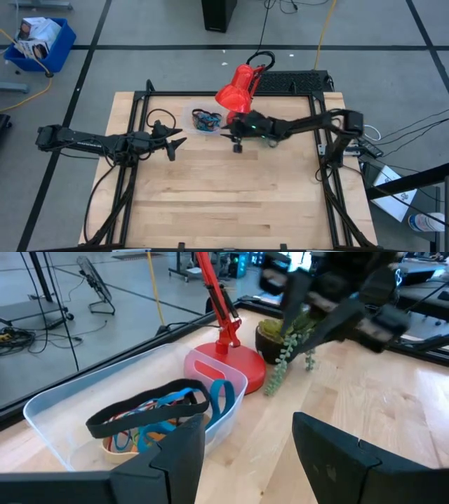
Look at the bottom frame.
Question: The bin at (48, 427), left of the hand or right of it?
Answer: left

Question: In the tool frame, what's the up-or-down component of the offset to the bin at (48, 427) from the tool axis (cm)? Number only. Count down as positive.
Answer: 9.8

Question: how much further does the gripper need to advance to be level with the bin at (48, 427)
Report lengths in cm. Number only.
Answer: 15.1

